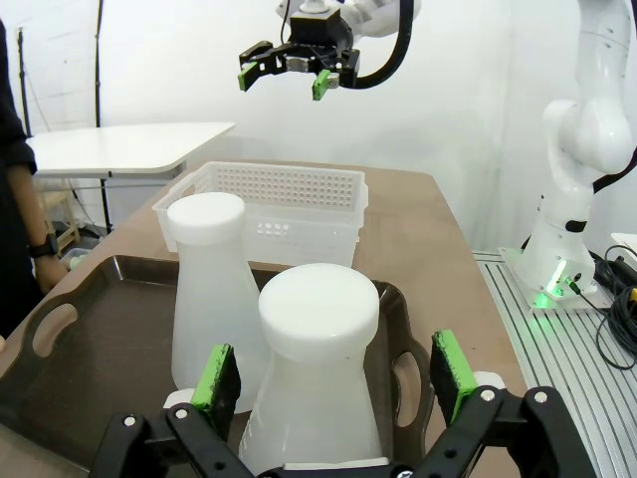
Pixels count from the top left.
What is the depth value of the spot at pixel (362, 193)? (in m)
About 0.528 m.
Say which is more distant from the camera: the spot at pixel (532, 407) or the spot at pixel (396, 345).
The spot at pixel (396, 345), by depth.
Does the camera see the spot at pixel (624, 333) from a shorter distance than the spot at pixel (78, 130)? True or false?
true
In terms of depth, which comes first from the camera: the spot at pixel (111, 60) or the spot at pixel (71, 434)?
The closer one is the spot at pixel (71, 434).
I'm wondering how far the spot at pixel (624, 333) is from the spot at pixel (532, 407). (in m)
Around 0.726 m, point to point.
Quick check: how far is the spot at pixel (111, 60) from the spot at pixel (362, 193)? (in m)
Roughly 1.560 m.
